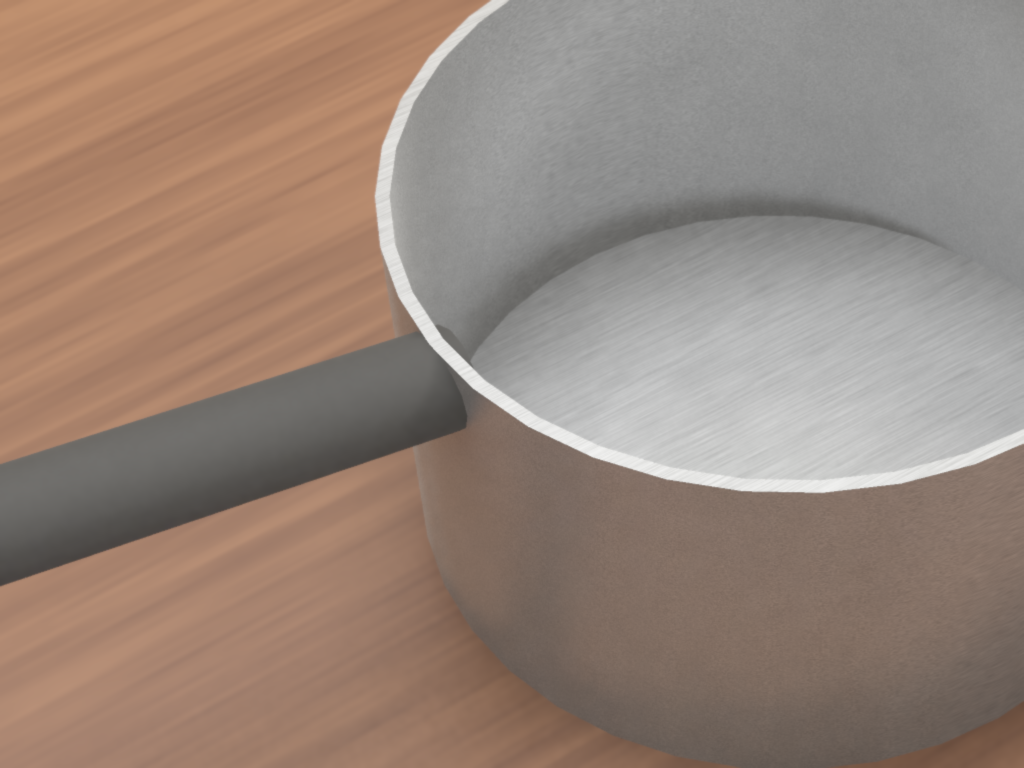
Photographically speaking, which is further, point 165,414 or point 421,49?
point 421,49

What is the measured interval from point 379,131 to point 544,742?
7.76 inches

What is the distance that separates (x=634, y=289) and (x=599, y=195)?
2.5cm

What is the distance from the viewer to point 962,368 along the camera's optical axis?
689 millimetres

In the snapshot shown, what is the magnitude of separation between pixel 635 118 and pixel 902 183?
0.222 ft

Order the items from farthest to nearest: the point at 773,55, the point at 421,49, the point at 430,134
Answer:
the point at 421,49, the point at 773,55, the point at 430,134

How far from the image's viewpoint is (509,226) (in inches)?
27.19

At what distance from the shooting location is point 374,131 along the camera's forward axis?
2.493ft

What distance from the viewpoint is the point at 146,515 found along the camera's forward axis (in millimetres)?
550

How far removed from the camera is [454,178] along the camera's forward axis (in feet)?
2.164

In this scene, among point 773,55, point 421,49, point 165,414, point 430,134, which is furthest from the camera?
point 421,49

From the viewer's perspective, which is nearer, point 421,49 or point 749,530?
point 749,530

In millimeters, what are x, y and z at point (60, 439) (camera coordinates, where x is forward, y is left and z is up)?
(695, 107, -13)

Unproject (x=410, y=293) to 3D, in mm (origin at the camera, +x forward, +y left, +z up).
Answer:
(589, 20, 18)

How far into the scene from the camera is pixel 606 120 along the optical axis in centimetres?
69.1

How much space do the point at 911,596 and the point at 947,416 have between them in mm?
109

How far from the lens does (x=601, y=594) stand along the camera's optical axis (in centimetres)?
59.1

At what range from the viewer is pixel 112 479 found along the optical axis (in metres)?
0.546

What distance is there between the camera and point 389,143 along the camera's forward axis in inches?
24.35

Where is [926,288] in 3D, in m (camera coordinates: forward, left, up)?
(0.707, -0.100, 0.023)

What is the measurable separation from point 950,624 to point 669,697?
6.1 centimetres

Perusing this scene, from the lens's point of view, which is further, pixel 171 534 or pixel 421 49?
pixel 421 49

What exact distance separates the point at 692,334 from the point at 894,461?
0.200 ft
